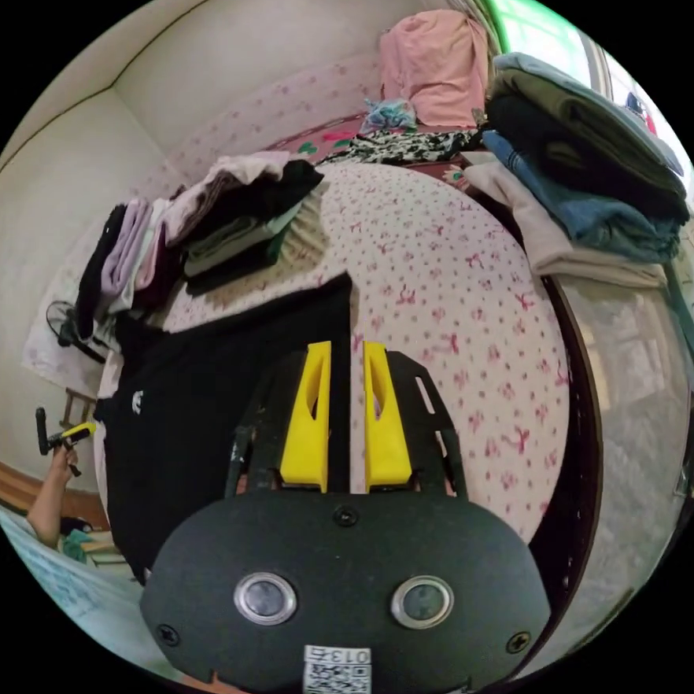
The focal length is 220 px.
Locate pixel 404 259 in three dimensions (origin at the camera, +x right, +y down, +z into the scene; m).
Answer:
(0.081, -0.122, 0.288)

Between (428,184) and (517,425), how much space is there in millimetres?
446

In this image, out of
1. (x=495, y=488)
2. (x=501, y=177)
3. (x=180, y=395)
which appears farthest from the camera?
(x=180, y=395)

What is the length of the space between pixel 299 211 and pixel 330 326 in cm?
33.9

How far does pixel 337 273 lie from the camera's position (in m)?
0.313

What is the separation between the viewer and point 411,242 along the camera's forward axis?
29.8 cm

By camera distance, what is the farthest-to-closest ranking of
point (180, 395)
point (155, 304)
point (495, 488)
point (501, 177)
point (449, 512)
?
point (155, 304)
point (180, 395)
point (501, 177)
point (495, 488)
point (449, 512)

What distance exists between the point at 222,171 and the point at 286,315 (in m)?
0.241

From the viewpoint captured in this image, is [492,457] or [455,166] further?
[455,166]

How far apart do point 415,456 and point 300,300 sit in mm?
269

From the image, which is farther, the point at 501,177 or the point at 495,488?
the point at 501,177

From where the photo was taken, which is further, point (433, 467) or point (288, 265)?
point (288, 265)

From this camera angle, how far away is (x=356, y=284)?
293 millimetres

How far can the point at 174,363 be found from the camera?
0.342 metres

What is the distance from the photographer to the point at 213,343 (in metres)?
0.326

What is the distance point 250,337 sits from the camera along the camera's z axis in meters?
0.304

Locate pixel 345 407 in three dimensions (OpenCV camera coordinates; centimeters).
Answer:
(-0.2, 6.3, 22.6)

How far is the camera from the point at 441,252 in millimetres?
275

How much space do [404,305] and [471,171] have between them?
295mm

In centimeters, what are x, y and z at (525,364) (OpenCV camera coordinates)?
(18.7, 1.9, 18.6)

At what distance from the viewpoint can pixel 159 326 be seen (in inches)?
17.40

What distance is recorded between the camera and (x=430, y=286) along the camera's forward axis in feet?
0.844

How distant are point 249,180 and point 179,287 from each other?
0.411 meters
